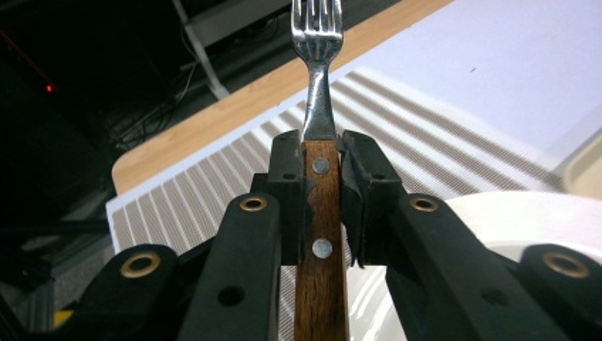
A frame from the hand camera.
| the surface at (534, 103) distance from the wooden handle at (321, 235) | 26.7 centimeters |
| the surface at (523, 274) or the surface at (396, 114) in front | the surface at (523, 274) |
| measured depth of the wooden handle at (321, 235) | 9.2 centimeters |
